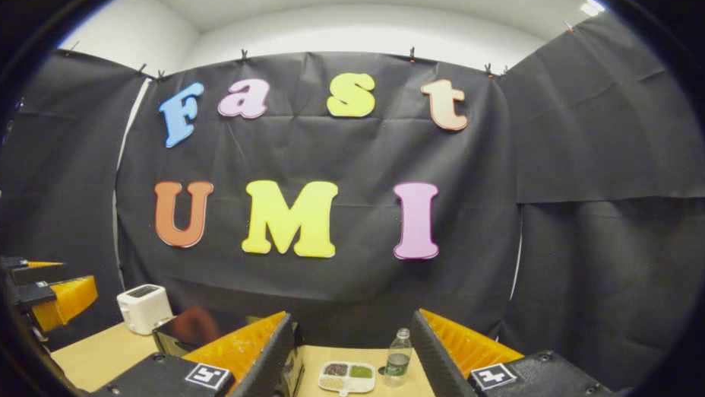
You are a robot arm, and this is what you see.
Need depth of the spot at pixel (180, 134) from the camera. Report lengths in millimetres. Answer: Roughly 849 millimetres from the viewpoint.
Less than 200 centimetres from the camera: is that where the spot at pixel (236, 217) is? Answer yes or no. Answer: yes
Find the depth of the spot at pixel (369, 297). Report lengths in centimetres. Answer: Estimated at 80.2 centimetres.
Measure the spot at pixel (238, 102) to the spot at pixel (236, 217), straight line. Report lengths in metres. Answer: roughly 0.576 metres
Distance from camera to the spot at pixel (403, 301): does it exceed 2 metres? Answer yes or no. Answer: no
